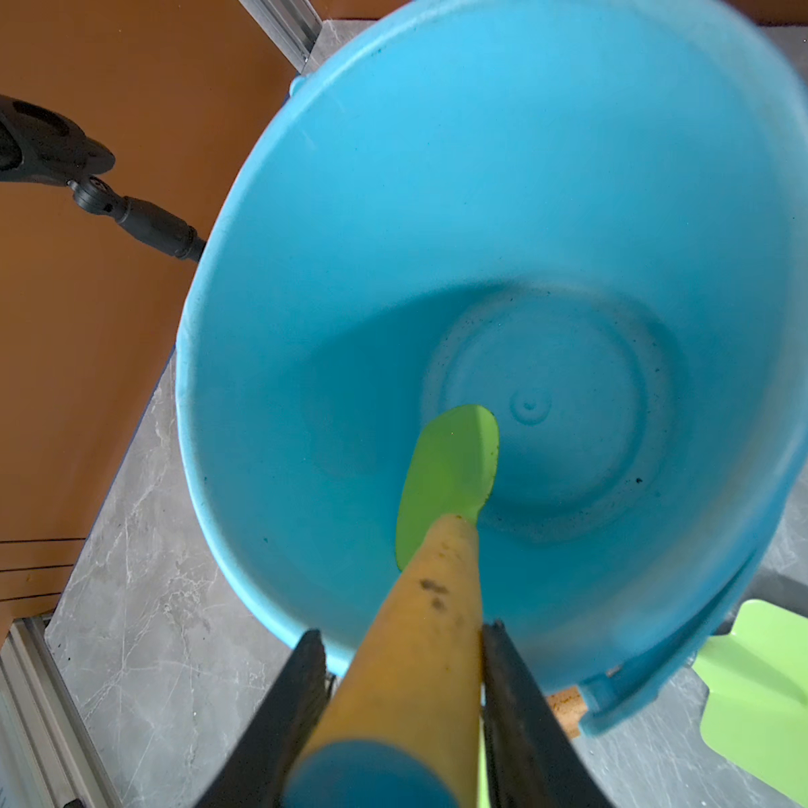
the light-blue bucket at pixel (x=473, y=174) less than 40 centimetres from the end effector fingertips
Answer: yes
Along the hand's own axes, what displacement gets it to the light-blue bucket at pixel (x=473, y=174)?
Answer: 2.8 centimetres right, 8.0 centimetres up, 15.6 centimetres forward
